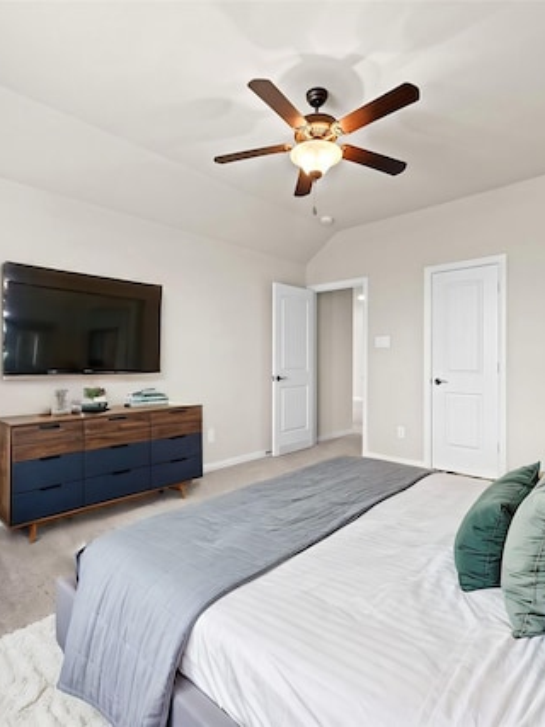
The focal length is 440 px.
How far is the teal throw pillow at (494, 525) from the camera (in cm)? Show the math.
Edge pixels: (513, 470), (467, 592)
Actual size ≈ 39.0 cm
Size in pixels = √((513 - 467)² + (592 - 470)²) = 130 px
Distance from the camera = focal length × actual size / size in pixels = 440 × 39.0 / 130 = 132.0 cm
